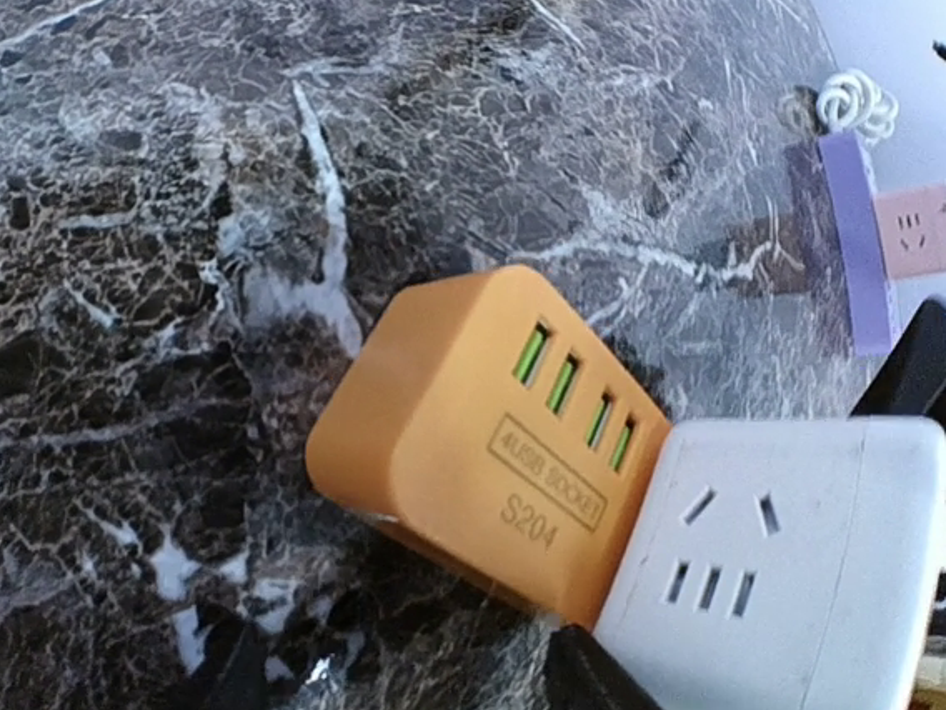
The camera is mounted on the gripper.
Prompt: In this photo, with respect to the orange socket strip at (x=485, y=432), does the white charger at (x=770, y=599) appear left or right?
Response: right

Prompt: With respect to the picture, does the orange socket strip at (x=485, y=432) head down or up to reach the white charger at (x=770, y=599)?
Response: down

